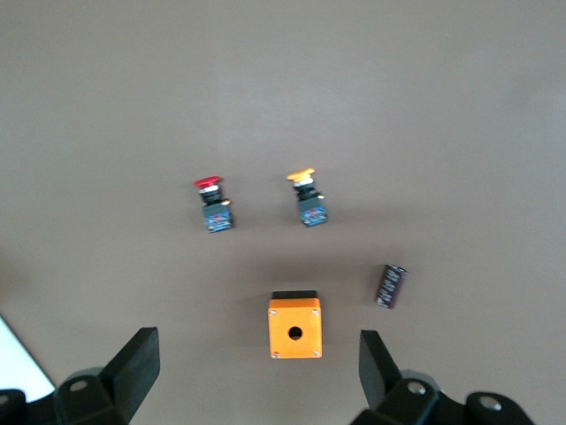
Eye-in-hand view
### remaining end effector advance to the orange box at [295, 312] in millimetres?
307

### My fingers need to get to the red cap. Left or right, up or down, forward or back, by how much each in millimetres? Use signs: + is right and up and forward.
[-101, 65, 332]

### Left of the end effector or right of it, where's the orange box?
right

